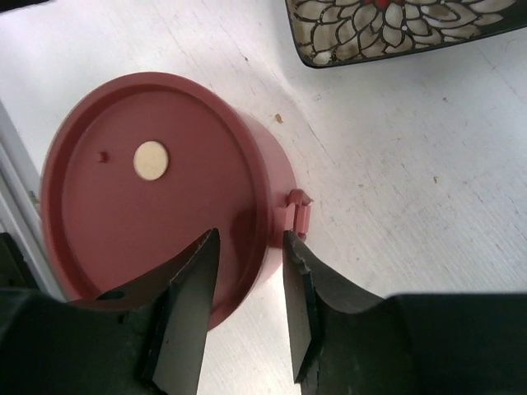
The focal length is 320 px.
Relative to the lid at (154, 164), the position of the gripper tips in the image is lower.
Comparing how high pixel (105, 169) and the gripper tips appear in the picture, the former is higher.
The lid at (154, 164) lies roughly 7.2 centimeters from the fingertips.
